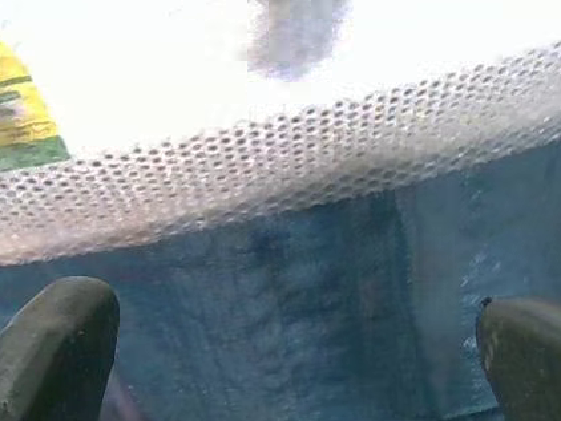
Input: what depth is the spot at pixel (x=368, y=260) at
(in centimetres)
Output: I'd say 35.7 cm.
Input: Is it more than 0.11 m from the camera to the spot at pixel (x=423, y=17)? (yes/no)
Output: yes
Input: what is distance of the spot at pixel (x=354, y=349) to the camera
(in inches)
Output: The camera is 15.2 in from the spot at pixel (x=354, y=349).
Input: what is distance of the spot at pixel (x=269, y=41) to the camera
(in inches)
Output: I'd estimate 10.2 in.
